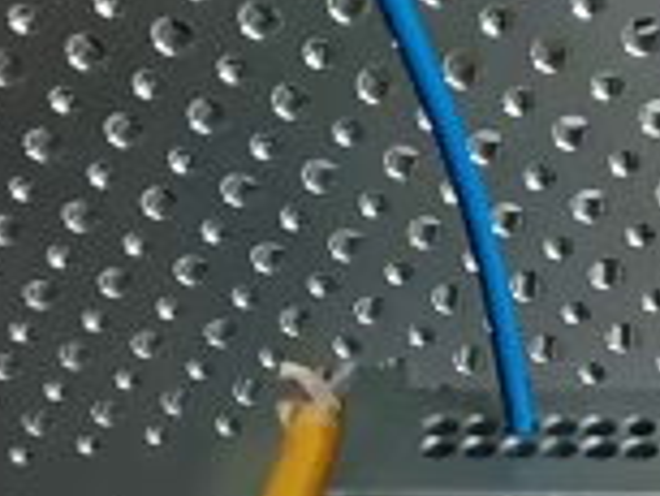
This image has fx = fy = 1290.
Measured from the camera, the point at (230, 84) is 11.6 inches away.
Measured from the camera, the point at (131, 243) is 13.0 inches away.
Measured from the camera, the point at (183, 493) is 14.8 inches away.
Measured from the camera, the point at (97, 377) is 13.9 inches away.
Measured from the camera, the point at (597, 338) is 12.5 inches away.
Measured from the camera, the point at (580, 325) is 12.5 inches away.
